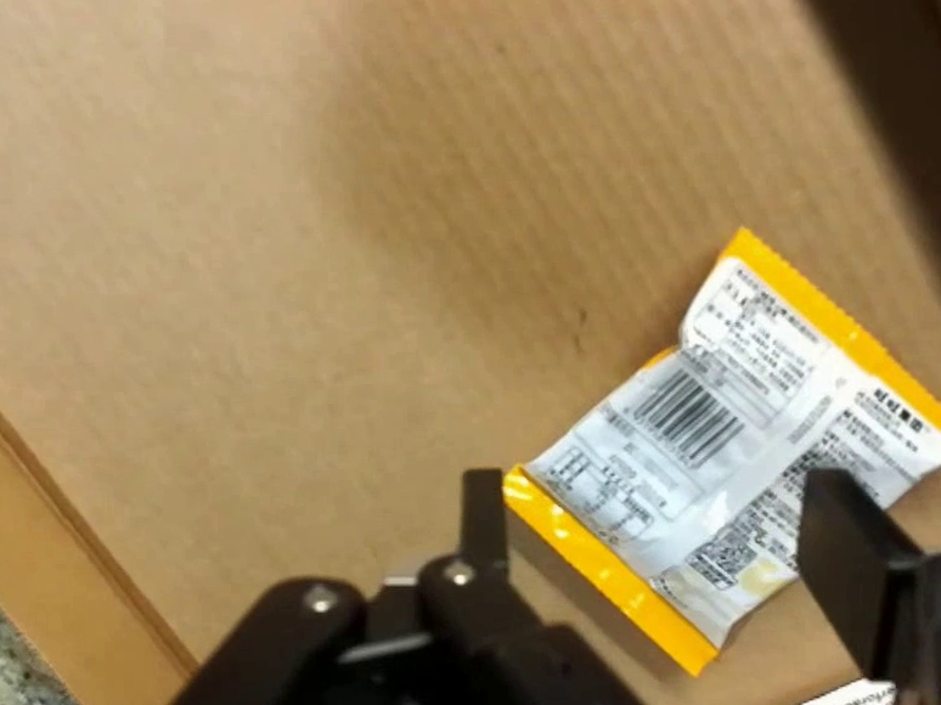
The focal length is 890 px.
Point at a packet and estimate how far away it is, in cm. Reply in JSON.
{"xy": [658, 496], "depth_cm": 26.3}
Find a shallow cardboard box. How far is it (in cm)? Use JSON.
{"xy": [204, 265], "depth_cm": 27.9}
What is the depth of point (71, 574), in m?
0.309
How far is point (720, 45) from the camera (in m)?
0.242
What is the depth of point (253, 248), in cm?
27.6
